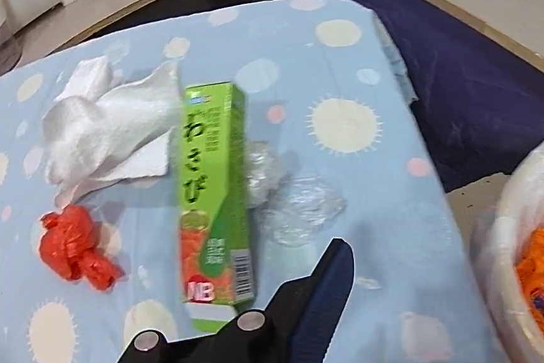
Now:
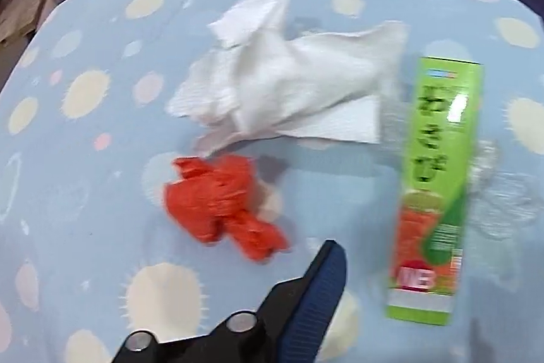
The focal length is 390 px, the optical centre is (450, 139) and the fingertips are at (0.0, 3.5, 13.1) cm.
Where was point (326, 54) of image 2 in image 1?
[123, 104]
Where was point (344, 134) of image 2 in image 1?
[144, 171]
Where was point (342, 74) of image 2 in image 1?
[136, 119]
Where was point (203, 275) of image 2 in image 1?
[72, 308]
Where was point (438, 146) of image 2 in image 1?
[199, 167]
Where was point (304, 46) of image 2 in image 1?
[106, 102]
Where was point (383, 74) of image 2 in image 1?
[176, 109]
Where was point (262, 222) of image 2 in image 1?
[104, 257]
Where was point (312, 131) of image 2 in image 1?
[120, 174]
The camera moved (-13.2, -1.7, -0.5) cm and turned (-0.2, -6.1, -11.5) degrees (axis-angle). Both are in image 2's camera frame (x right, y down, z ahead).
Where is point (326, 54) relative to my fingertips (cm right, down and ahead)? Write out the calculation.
Match in image 1: (123, 104)
Lens distortion: too large to triangulate
Depth ≈ 24.3 cm
Right of the camera ≈ -8.2 cm
Down from the camera ≈ -5.6 cm
From the fingertips = (right, down, depth) - fingertips = (-8.2, -5.6, 24.3) - (0.0, 3.5, 13.1) = (-8.2, -9.1, 11.2) cm
Between the fingers? no
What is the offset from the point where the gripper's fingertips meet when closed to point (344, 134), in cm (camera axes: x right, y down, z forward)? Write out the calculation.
Match in image 1: (144, 171)
Lens distortion: too large to triangulate
Depth ≈ 24.4 cm
Right of the camera ≈ -6.8 cm
Down from the camera ≈ -0.3 cm
From the fingertips = (right, down, depth) - fingertips = (-6.8, -0.3, 24.4) - (0.0, 3.5, 13.1) = (-6.8, -3.8, 11.3) cm
Between the fingers? no
